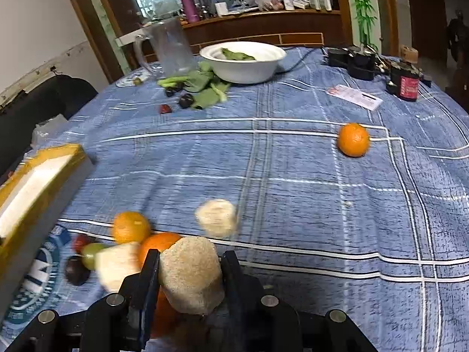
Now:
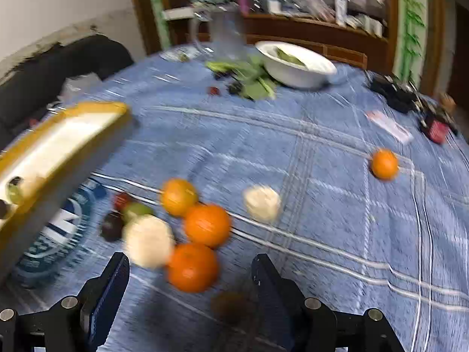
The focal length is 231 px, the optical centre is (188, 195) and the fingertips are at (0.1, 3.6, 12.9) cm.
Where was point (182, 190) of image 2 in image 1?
[129, 223]
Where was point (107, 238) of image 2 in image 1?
[72, 282]
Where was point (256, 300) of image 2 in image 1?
[222, 326]
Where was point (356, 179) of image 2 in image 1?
[324, 164]
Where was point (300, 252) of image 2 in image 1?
[267, 263]
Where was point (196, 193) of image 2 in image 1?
[149, 221]
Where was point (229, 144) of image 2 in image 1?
[181, 161]
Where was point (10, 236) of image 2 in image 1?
out of view
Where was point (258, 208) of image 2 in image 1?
[212, 225]
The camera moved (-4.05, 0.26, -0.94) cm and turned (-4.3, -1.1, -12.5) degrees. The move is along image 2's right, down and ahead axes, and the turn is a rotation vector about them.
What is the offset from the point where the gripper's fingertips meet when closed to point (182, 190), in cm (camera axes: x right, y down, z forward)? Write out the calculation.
Match in image 1: (129, 223)
Lens distortion: small
With the camera's turn undone = (129, 223) rotated by (4.3, 1.1, 12.5) degrees = (131, 193)
Shift in x = 131 - 182 = -51 px
Pixels from centre = 131 - 188 = -57 px
Depth = (focal length · move right - pixels from centre · move ahead) / shift = (231 · (-4.05) - (-57) · (-0.94)) / (-51) = (-935.55 - 53.58) / (-51) = -989.13 / (-51) = 19.4 cm
Right of the camera = (x - centre x) · depth / focal length = (182 - 188) · 19.4 / 231 = -0.5 cm
Down from the camera = (y - centre y) · depth / focal length = (190 - 195) · 19.4 / 231 = -0.4 cm
Offset = (right, down, depth) - fingertips = (-0.5, -0.4, 19.4) - (0.1, 3.6, 12.9) = (-0.6, -4.0, 6.5) cm
Between the fingers? no
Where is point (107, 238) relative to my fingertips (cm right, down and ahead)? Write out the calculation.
Match in image 1: (72, 282)
Lens distortion: too large to triangulate
Depth by eye ≈ 19.0 cm
Right of the camera ≈ -7.1 cm
Down from the camera ≈ 3.7 cm
Offset = (right, down, depth) - fingertips = (-7.1, 3.7, 19.0) - (0.1, 3.6, 12.9) = (-7.2, 0.1, 6.1) cm
Between the fingers? no
